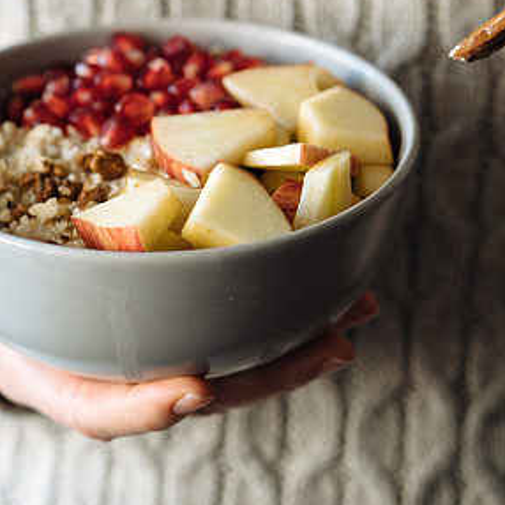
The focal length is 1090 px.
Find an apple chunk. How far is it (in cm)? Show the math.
Position in the image: (209, 140)
Edge pixels: (154, 152), (274, 126)
Apparent size = sqrt((274 - 154)^2 + (152 - 126)^2) = 123 px
Physical size ≈ 3.8 cm
Depth = focal length * physical size / apparent size = 1090 * 3.8 / 123 = 33.7 cm
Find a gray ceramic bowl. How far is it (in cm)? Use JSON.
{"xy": [145, 285], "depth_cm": 28.7}
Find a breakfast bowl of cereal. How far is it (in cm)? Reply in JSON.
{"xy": [159, 193], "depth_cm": 30.4}
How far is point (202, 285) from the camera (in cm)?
28.8
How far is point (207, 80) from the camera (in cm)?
38.0
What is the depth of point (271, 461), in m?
0.440
